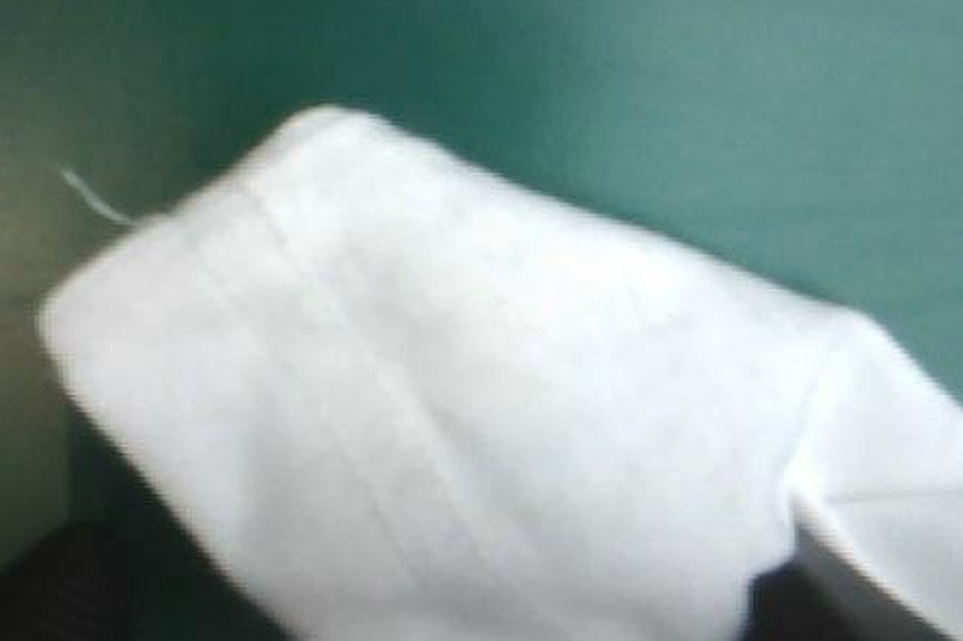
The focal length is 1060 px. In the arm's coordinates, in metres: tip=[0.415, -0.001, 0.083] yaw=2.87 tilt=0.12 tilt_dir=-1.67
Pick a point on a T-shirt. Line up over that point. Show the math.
T-shirt: pixel (463, 411)
Going straight down, the gripper lands at: (443, 596)
Offset right in the picture: about 0.003 m
Offset up in the picture: about 0.024 m
Picture right, in the arm's axes = (cos(yaw), sin(yaw)) = (cos(2.87), sin(2.87)) = (-0.963, 0.268)
Picture up, in the arm's axes = (-sin(yaw), cos(yaw)) = (-0.268, -0.963)
Move = offset right * picture right + offset up * picture up = 0.003 * (-0.963, 0.268) + 0.024 * (-0.268, -0.963) = (-0.009, -0.022) m
Goal = tip + move = (0.415, -0.001) + (-0.009, -0.022) = (0.406, -0.023) m
Distance to move = sqrt((-0.009)^2 + (-0.022)^2) = 0.024 m
Lined up before moving (within 0.02 m)? 0.024 >= 0.02, so no
